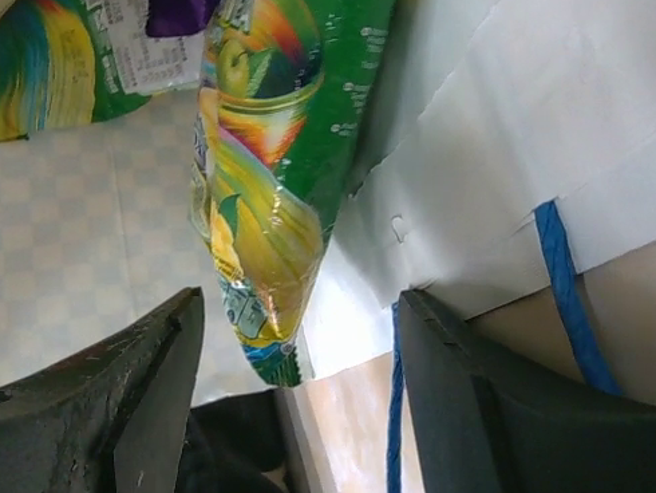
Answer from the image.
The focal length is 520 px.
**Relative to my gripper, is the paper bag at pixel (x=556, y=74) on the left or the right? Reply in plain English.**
Right.

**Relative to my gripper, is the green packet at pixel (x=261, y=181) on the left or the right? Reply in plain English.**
Left.

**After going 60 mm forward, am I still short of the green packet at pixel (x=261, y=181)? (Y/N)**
N

